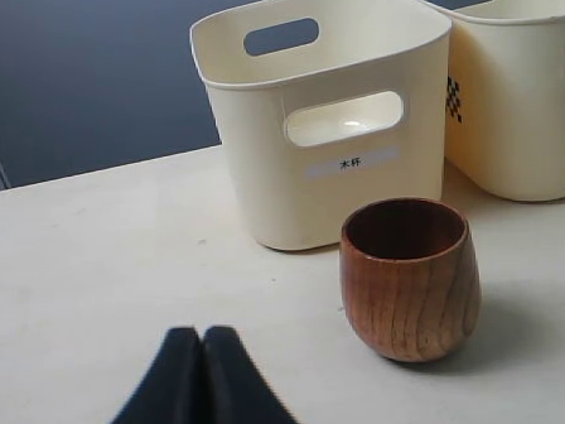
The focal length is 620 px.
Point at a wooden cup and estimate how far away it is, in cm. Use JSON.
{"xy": [411, 278], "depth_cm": 33.7}
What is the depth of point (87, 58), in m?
1.02
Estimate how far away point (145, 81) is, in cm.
103.3
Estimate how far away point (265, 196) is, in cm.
48.8
